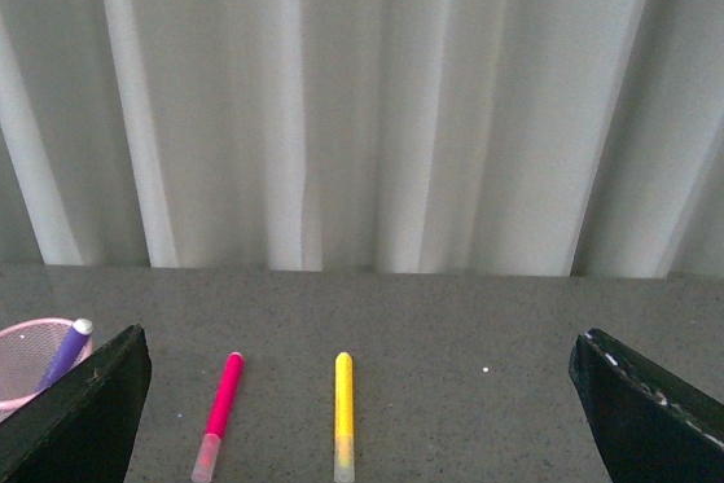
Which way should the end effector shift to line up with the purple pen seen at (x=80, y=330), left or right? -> left
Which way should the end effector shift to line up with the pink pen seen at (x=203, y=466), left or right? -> left
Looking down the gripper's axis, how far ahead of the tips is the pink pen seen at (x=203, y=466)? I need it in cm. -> approximately 17.8 cm
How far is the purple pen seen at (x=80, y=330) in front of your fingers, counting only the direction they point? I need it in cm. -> approximately 20.7 cm
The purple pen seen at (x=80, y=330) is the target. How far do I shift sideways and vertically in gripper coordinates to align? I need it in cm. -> left 17.4 cm / down 18.0 cm
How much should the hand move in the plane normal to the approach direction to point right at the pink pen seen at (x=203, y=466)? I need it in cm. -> left 9.2 cm / down 29.4 cm
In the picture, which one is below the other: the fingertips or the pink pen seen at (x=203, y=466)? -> the pink pen seen at (x=203, y=466)
